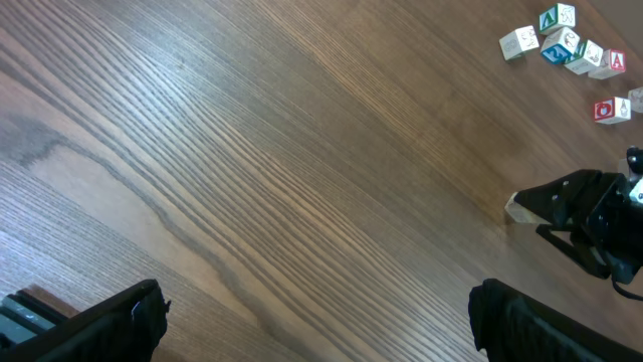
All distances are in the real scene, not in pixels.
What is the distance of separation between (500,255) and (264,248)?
0.303 metres

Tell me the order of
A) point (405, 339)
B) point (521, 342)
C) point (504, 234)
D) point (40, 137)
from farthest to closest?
point (504, 234), point (405, 339), point (40, 137), point (521, 342)

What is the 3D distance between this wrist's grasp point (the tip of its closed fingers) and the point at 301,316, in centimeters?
27.5

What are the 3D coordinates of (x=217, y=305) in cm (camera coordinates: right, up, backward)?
(-10.5, -12.4, -32.6)

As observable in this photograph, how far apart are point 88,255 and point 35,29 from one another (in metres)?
0.219

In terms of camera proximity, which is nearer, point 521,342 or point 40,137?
point 521,342

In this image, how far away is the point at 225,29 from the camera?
352mm

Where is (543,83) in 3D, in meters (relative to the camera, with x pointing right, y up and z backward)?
(0.318, 0.141, -0.466)

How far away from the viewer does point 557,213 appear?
32.2 cm

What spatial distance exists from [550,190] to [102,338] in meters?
0.415

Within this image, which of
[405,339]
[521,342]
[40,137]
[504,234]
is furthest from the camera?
[504,234]

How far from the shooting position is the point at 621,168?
47.8 cm

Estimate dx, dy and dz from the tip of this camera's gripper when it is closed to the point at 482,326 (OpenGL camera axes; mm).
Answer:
(47, -8, 2)

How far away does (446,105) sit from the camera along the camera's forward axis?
16.48 inches

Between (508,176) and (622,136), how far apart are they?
0.232 meters

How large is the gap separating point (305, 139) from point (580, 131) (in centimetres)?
41.6

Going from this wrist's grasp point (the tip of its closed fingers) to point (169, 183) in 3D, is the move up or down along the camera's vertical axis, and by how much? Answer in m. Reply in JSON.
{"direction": "up", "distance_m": 0.032}

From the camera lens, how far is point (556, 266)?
442 mm

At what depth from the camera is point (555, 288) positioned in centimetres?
43.8

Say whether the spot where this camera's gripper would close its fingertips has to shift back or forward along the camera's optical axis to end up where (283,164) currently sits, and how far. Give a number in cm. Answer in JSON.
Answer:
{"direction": "forward", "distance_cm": 26.0}

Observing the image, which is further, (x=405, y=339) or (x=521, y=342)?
(x=405, y=339)

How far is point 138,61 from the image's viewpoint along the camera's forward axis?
0.325 m

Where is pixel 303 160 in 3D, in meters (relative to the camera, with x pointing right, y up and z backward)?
(-0.021, 0.024, -0.361)

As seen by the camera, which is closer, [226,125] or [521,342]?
[521,342]

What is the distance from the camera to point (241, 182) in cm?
34.2

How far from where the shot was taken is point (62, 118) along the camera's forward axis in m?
0.304

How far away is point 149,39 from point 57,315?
272 millimetres
